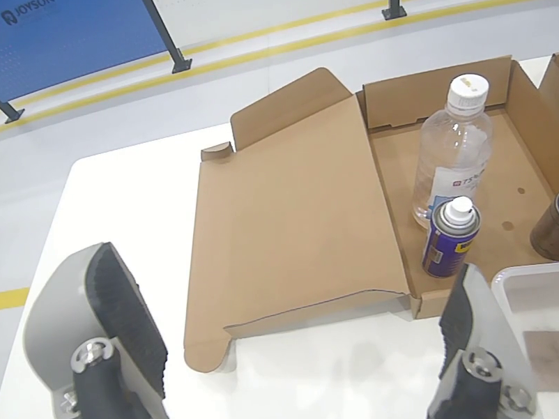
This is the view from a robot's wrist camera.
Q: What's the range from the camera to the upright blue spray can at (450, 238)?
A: 31.0 cm
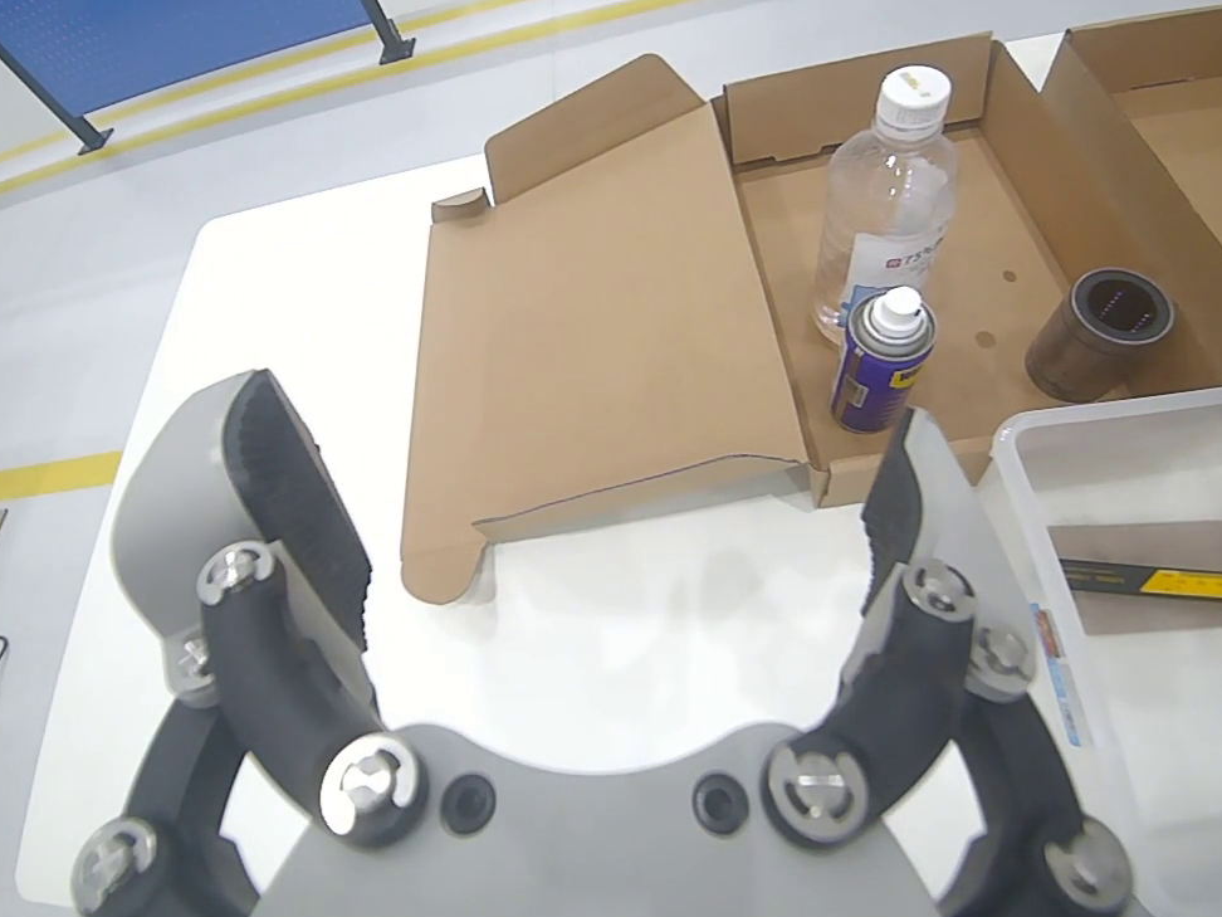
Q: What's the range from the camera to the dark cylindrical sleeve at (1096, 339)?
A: 31.1 cm
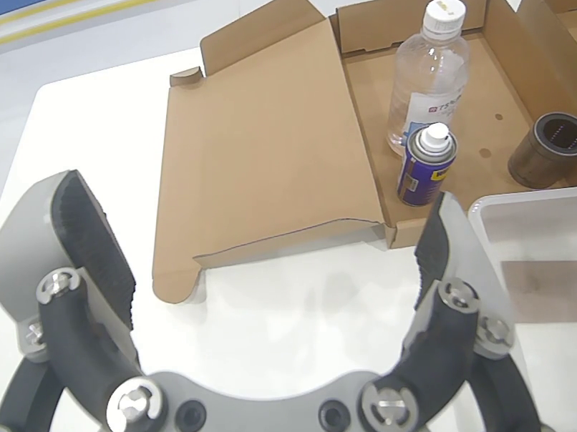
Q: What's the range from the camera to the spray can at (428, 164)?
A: 30.7 cm
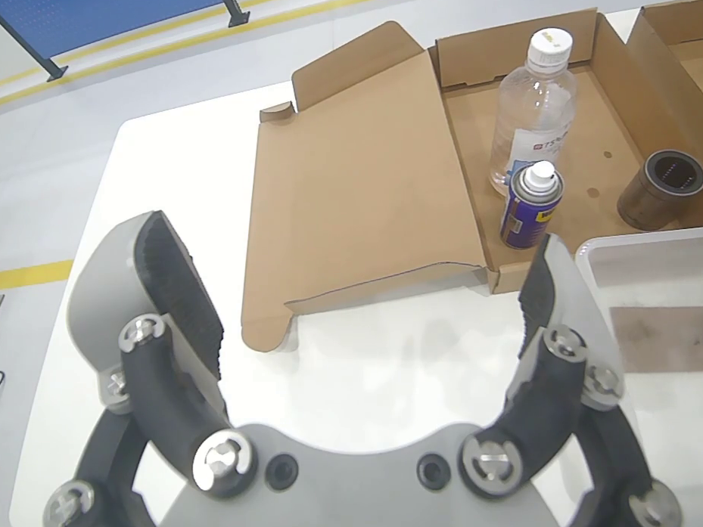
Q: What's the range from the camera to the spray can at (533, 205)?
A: 30.7 cm
